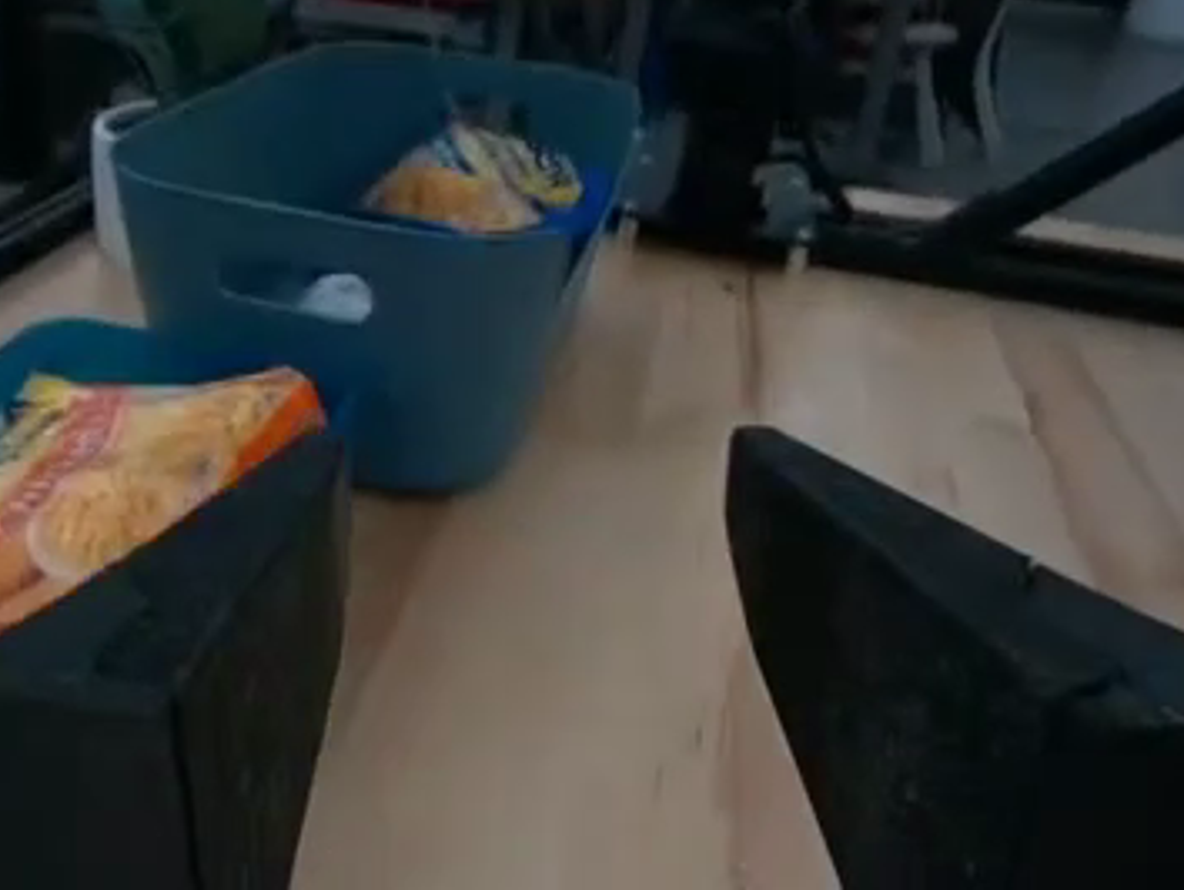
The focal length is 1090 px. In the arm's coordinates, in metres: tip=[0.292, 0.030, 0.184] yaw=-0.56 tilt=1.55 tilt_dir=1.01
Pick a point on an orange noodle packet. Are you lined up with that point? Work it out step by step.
Orange noodle packet: at (41, 526)
Spot straight below the gripper: below the picture
Offset right in the picture ~ -0.107 m
Offset up in the picture ~ 0.138 m
Picture right, in the arm's axes = (cos(yaw), sin(yaw)) = (cos(-0.56), sin(-0.56)) = (0.847, -0.531)
Picture up, in the arm's axes = (-sin(yaw), cos(yaw)) = (0.531, 0.847)
Move = offset right * picture right + offset up * picture up = -0.107 * (0.847, -0.531) + 0.138 * (0.531, 0.847) = (-0.017, 0.174) m
Target = tip + move = (0.292, 0.030) + (-0.017, 0.174) = (0.275, 0.204) m
Distance to move = sqrt((-0.017)**2 + 0.174**2) = 0.175 m
Lined up (within 0.02 m)? 0.175 >= 0.02, so no
